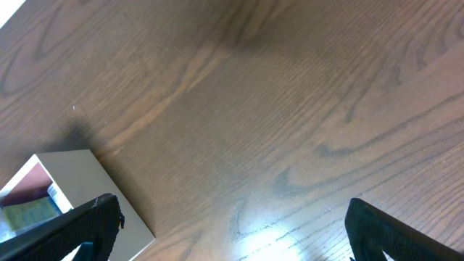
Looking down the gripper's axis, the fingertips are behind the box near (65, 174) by one hundred ninety-five millimetres.
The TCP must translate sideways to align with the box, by two hundred twenty-nine millimetres left.
